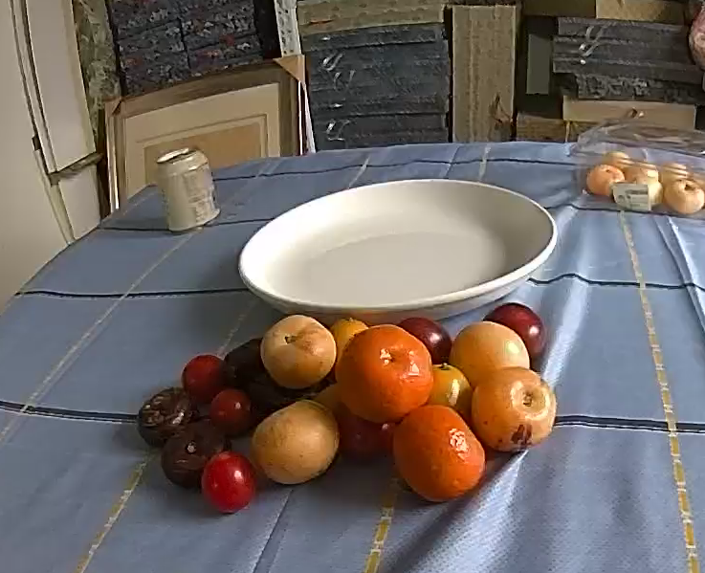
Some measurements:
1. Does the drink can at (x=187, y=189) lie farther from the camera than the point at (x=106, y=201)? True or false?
false
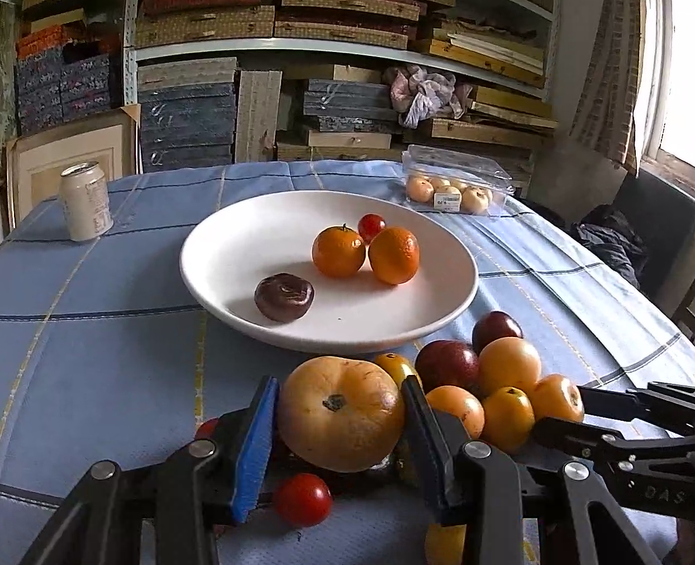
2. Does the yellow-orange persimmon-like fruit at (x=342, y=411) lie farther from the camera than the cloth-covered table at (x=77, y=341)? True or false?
false
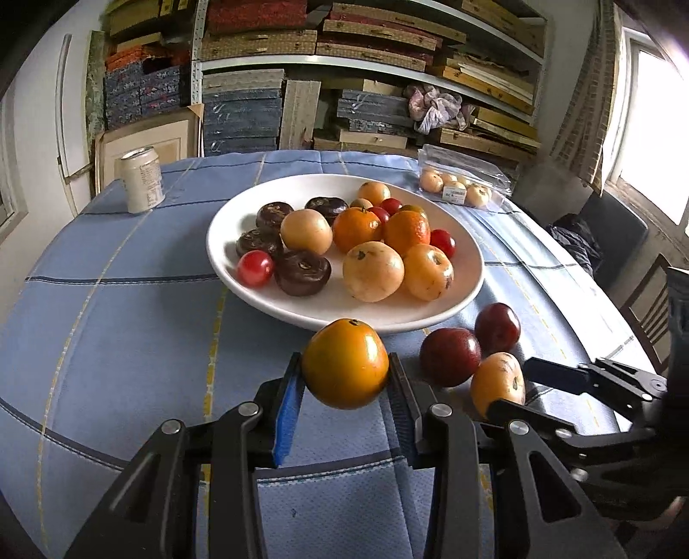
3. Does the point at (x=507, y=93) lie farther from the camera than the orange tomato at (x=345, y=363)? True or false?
true
